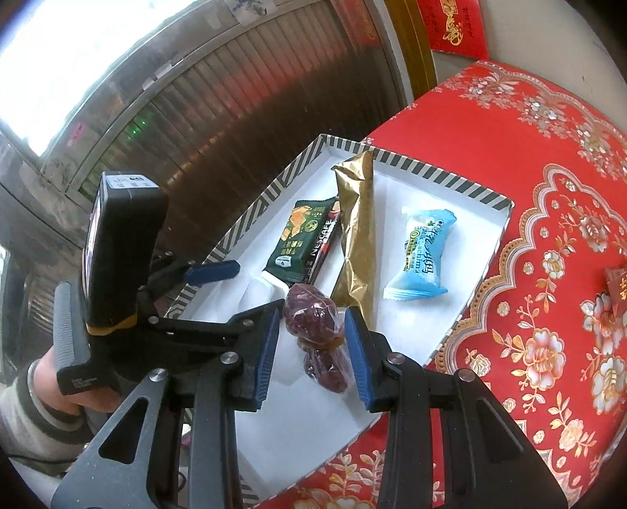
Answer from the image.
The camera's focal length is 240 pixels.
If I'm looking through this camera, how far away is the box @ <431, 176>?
The box @ <431, 176> appears at a camera distance of 7.4 inches.
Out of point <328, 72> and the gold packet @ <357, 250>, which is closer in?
Of the two, point <328, 72> and the gold packet @ <357, 250>, the one nearest the camera is the gold packet @ <357, 250>.
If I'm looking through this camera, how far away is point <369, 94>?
The distance between the lens and point <369, 94> is 19.0 inches.
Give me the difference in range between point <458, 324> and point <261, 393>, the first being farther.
Taking point <261, 393> as the reference, point <458, 324> is farther away by 3.3 inches.
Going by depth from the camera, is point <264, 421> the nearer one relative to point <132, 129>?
Yes.
